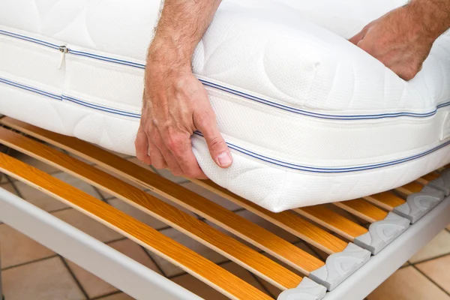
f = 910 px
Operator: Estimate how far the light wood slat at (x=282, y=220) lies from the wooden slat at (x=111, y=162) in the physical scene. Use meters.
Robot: ~0.28 m
